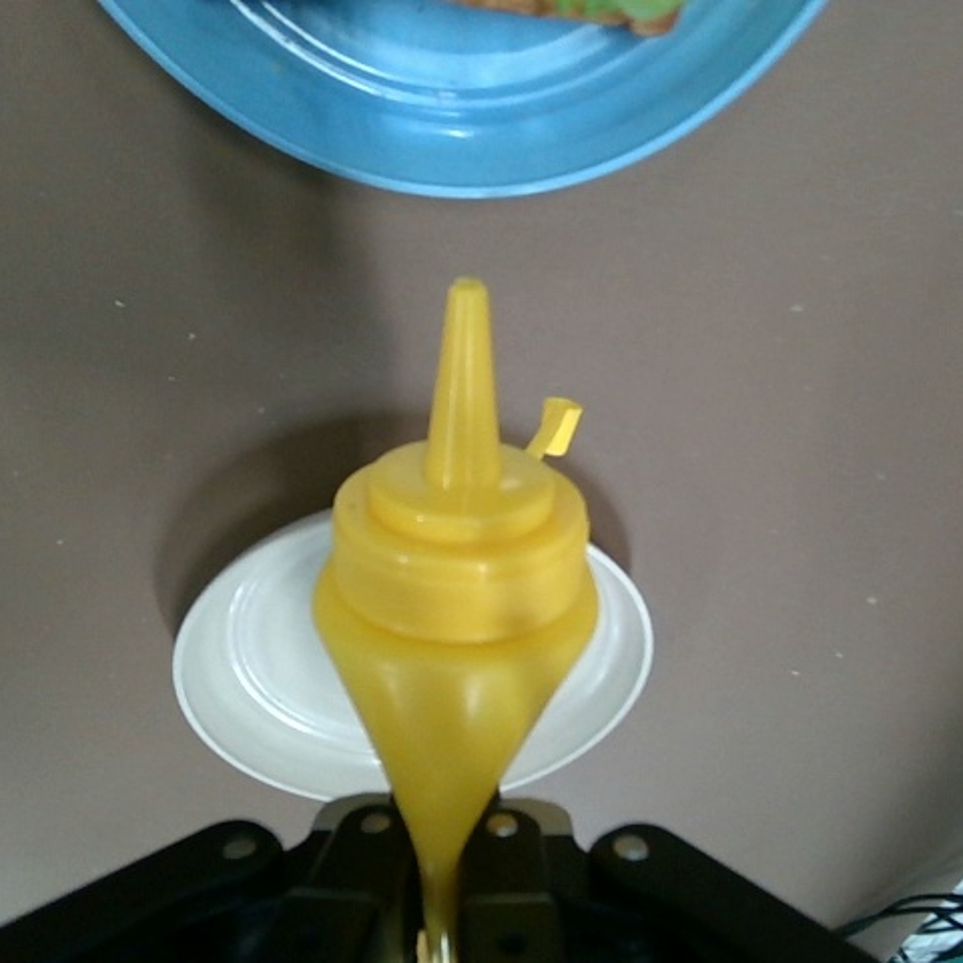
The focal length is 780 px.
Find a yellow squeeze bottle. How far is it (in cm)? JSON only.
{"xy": [454, 596], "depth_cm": 11.8}
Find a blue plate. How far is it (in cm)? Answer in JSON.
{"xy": [436, 99], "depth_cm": 20.2}
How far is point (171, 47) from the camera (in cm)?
17.5
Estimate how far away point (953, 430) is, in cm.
31.5
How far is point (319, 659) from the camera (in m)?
0.339
